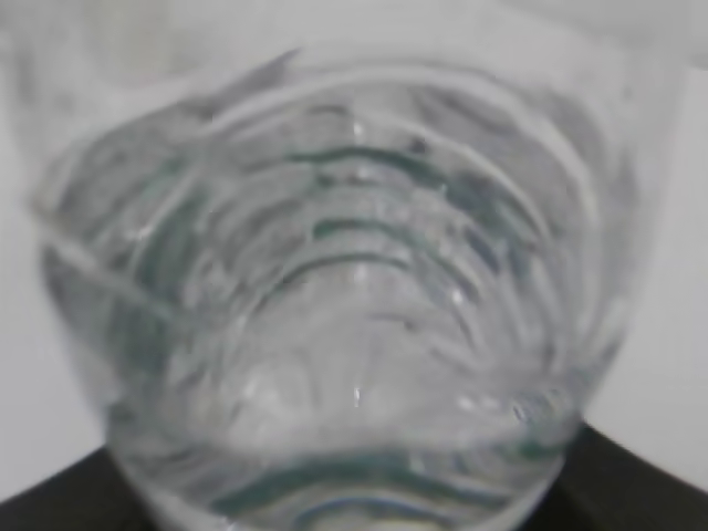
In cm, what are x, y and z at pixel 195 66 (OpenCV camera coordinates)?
(-10.7, -11.8, 36.0)

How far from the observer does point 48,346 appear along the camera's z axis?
0.206 metres

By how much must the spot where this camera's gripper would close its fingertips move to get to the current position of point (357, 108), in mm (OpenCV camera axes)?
(2, -106, 200)

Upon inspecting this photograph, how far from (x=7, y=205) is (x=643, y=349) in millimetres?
290

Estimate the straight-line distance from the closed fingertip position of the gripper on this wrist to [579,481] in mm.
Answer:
61

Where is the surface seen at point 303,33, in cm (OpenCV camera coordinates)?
(-3.8, -15.3, 39.4)

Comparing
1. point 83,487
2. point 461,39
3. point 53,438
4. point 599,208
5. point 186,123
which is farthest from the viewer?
point 461,39

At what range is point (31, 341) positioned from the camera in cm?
20.8

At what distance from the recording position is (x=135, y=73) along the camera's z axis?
347mm

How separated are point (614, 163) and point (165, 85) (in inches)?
10.53

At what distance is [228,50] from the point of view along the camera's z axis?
37.7 centimetres

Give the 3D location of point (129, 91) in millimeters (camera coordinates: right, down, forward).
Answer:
(-140, -95, 338)

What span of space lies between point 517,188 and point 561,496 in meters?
0.228

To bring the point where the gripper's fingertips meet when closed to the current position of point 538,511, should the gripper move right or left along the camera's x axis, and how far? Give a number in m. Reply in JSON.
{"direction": "right", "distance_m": 0.024}

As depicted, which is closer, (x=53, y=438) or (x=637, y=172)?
(x=53, y=438)

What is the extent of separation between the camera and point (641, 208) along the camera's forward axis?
26.2 cm

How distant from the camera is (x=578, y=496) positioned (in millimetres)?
64

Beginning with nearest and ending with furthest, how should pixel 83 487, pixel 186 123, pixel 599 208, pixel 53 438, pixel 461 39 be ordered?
pixel 83 487
pixel 53 438
pixel 599 208
pixel 186 123
pixel 461 39

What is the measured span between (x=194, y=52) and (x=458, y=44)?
0.182 meters

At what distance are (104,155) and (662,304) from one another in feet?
0.896

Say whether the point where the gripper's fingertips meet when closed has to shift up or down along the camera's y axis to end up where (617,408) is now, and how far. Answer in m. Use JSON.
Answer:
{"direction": "down", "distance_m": 0.030}

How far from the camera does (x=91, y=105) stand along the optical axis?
12.85 inches

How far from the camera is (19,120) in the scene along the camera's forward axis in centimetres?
31.4

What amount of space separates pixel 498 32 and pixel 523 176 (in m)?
0.156

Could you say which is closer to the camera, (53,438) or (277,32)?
(53,438)

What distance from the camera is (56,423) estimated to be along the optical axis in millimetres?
183

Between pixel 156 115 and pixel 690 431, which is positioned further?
pixel 156 115
